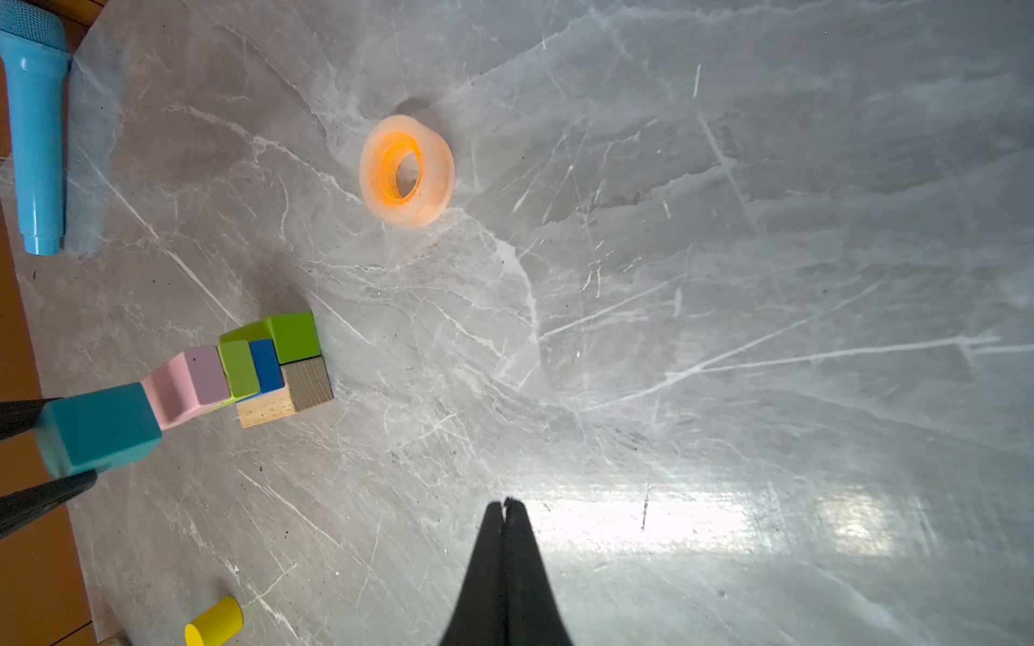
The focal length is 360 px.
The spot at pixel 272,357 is 0.033 m above the work surface.
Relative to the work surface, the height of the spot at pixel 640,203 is 0.000 m.
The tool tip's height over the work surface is 0.092 m.
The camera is 0.172 m above the work surface.
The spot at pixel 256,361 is 0.043 m above the work surface.
